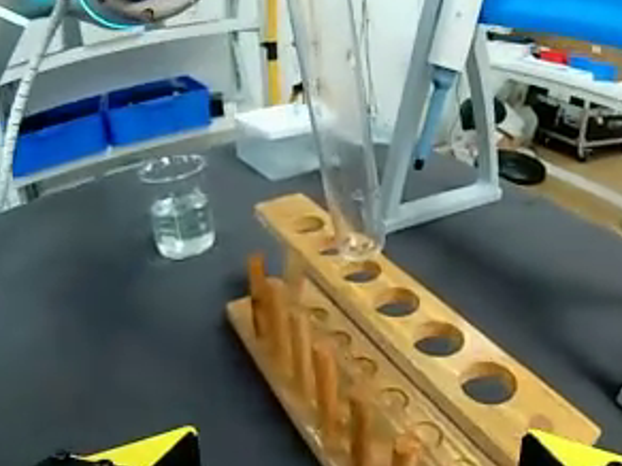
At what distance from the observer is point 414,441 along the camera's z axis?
0.471ft

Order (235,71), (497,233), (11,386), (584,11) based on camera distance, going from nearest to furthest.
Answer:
(584,11) → (11,386) → (497,233) → (235,71)

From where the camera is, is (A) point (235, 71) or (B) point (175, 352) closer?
(B) point (175, 352)

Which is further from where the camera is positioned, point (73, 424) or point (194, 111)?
point (194, 111)

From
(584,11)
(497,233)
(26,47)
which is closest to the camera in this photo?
(584,11)

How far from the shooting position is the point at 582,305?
1.011 ft

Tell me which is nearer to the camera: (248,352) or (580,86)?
(248,352)

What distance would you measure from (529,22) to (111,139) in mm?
1658

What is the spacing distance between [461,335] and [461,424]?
0.04 m

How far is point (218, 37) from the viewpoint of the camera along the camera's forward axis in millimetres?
2167

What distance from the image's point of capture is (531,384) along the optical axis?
0.479 ft

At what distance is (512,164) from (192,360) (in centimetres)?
175.0

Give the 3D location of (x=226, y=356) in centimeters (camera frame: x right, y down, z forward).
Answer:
(-5.9, 8.3, 29.5)

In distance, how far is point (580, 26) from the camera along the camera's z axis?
23.9 cm

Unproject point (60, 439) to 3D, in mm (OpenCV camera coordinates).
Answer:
(-164, 125, 232)

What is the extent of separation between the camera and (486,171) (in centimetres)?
47.3

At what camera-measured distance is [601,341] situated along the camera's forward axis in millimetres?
271

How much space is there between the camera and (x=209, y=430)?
24.0 centimetres

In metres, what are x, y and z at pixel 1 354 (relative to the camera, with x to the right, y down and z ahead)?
(-0.267, 0.093, 0.305)

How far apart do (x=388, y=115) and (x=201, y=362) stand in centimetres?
275.0

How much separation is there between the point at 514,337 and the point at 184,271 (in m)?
0.28

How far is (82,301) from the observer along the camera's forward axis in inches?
14.40

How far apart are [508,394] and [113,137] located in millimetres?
1683
